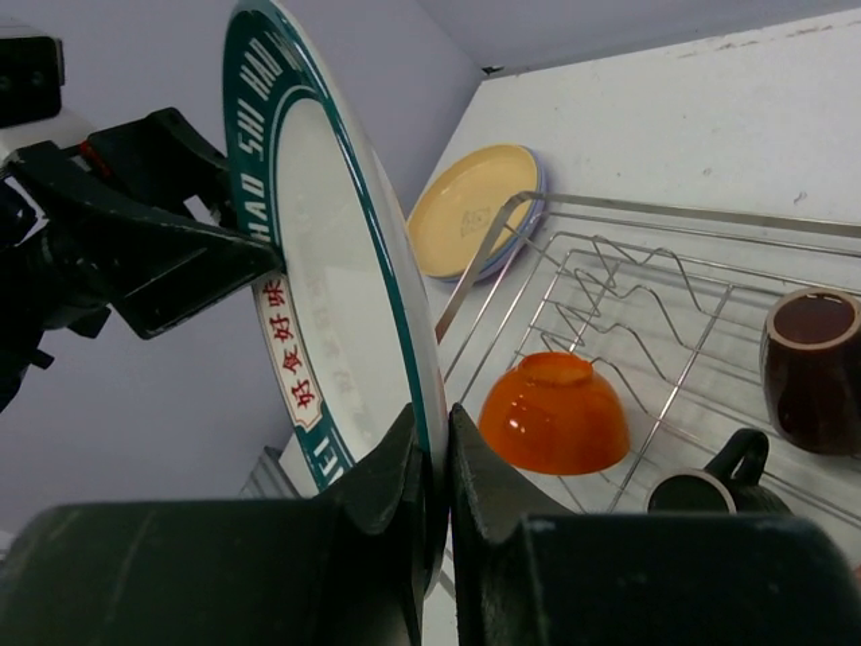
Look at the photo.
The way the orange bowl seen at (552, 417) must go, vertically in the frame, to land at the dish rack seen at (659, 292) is up.
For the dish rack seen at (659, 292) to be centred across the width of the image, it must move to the left.
